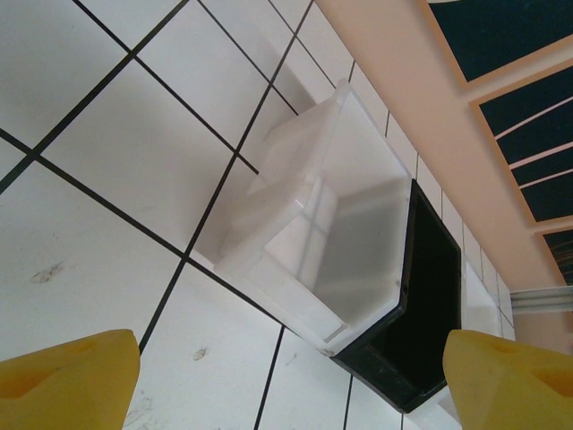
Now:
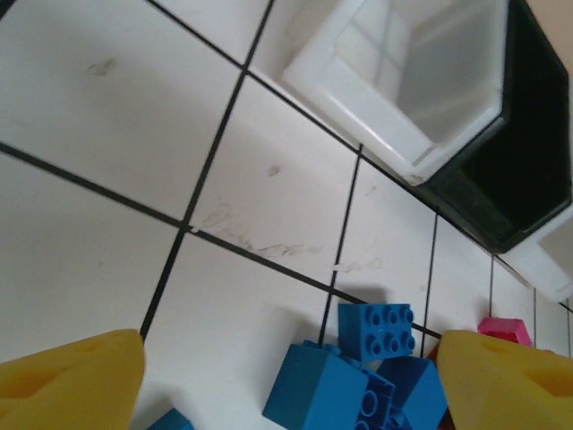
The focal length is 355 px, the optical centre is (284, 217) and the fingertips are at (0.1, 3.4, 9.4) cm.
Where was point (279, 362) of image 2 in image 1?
out of view
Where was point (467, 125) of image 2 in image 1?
[372, 312]
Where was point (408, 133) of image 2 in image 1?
[322, 316]
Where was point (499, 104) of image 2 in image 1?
[398, 295]
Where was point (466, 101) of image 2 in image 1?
[373, 287]
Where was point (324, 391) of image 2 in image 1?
out of view
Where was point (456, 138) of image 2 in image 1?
[362, 322]
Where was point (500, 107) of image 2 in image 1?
[398, 299]
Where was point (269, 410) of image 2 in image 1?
out of view
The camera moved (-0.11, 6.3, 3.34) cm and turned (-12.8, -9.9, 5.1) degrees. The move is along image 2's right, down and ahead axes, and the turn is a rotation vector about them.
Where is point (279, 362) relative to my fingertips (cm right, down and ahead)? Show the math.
Same point in image 1: out of view, so can't triangulate
Depth: about 18.9 cm
Right of the camera = (x - centre x) * depth / focal length = (279 - 284) * 18.9 / 355 = -0.3 cm
Down from the camera = (y - centre y) * depth / focal length = (362 - 217) * 18.9 / 355 = 7.7 cm
From the fingertips = (right, down, depth) - fingertips = (-0.3, 7.7, 18.9) - (0.1, 3.4, 9.4) = (-0.4, 4.3, 9.5) cm
Between the fingers? no
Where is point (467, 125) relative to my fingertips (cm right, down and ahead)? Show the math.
Same point in image 1: (372, 312)
Lens distortion: small
With the camera's turn undone = (372, 312) rotated by (12.8, 9.9, -5.1) degrees = (442, 223)
Parallax in y = 223 - 125 = 98 px
Pixels from centre = 223 - 217 = 6 px
Depth = (focal length * move down - pixels from centre * move ahead) / parallax = (355 * 6.3 - 6 * 3.34) / 98 = (2236.5 - 20.04) / 98 = 2216.46 / 98 = 22.6 cm
Right of the camera = (x - centre x) * depth / focal length = (467 - 284) * 22.6 / 355 = 11.7 cm
Down from the camera = (y - centre y) * depth / focal length = (125 - 217) * 22.6 / 355 = -5.9 cm
From the fingertips = (right, down, depth) - fingertips = (11.7, -5.9, 22.6) - (0.1, 3.4, 9.4) = (11.6, -9.3, 13.2) cm
Between the fingers? no
